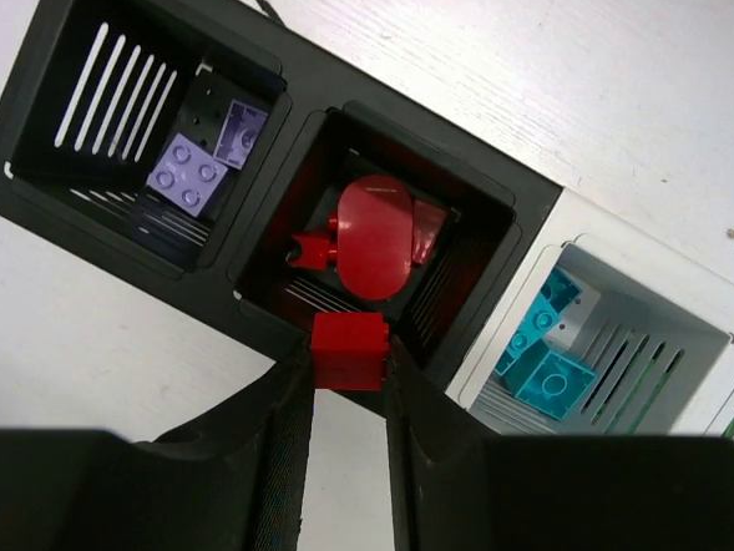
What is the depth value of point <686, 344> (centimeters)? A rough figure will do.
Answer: Maybe 20 centimeters.
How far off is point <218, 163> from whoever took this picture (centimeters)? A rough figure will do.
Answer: 26 centimeters, roughly.
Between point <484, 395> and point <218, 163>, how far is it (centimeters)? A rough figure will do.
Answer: I get 19 centimeters.
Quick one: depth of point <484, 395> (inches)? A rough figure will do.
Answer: 10 inches.
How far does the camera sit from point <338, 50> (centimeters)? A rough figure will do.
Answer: 29 centimeters, roughly.
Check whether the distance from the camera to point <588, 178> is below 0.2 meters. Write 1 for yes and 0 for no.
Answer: 0
